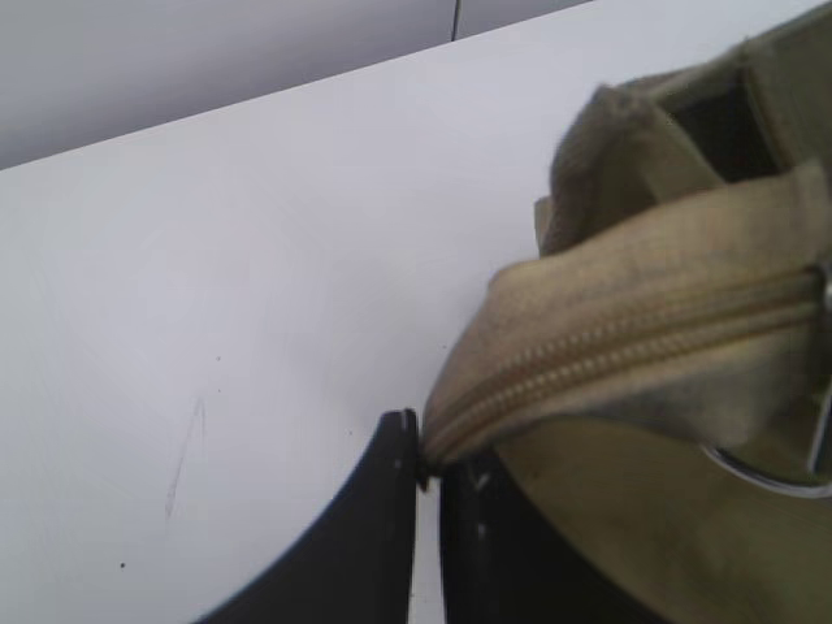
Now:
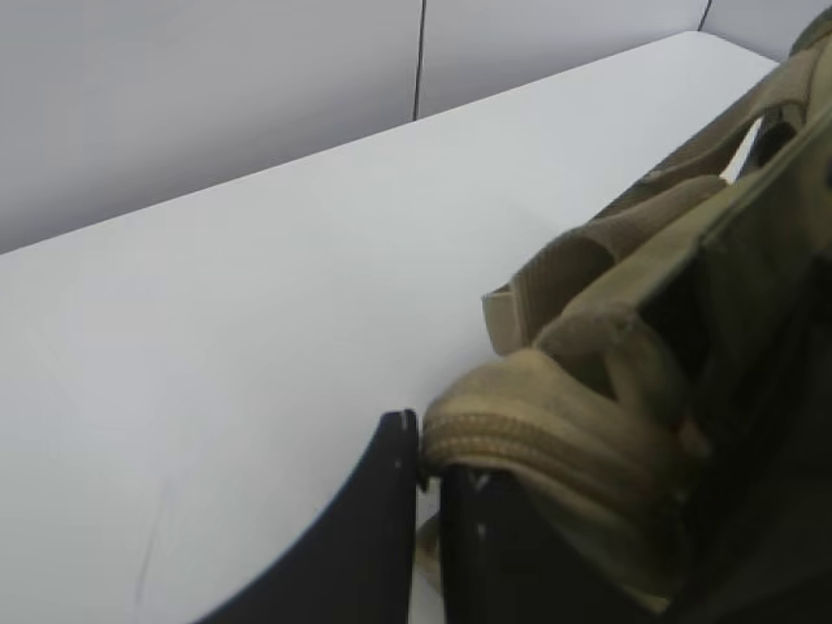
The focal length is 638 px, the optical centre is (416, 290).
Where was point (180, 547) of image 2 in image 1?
[207, 460]
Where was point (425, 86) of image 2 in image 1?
[466, 0]
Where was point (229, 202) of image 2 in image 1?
[257, 113]
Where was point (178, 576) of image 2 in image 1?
[205, 488]
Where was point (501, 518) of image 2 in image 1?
on the gripper
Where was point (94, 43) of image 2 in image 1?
out of view
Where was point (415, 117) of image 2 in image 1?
[453, 35]
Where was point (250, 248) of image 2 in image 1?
[279, 162]
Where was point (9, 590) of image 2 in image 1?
[29, 496]
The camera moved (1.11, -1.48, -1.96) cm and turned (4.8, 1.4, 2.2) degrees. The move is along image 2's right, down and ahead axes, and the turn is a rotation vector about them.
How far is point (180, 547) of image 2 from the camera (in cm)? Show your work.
Same point in image 1: (207, 460)
Lens distortion: small
With the camera's turn undone = (207, 460) rotated by (-4.8, -1.4, -2.2) degrees = (192, 529)
Shift in y = 529 - 547 = -18 px
Pixels from centre = 529 - 290 = 239 px
Depth = (focal length * move down - pixels from centre * move ahead) / shift = (638 * (-1.48) - 239 * (-1.96)) / (-18) = (-944.24 - (-468.44)) / (-18) = -475.8 / (-18) = 26.4 cm
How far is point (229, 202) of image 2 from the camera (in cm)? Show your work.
Same point in image 1: (257, 113)
Lens distortion: small
With the camera's turn undone = (257, 113) rotated by (-4.8, -1.4, -2.2) degrees = (238, 175)
Shift in y = 175 - 202 = -27 px
Pixels from centre = 175 - 290 = -115 px
Depth = (focal length * move down - pixels from centre * move ahead) / shift = (638 * (-1.48) - (-115) * (-1.96)) / (-27) = (-944.24 - 225.4) / (-27) = -1169.64 / (-27) = 43.3 cm
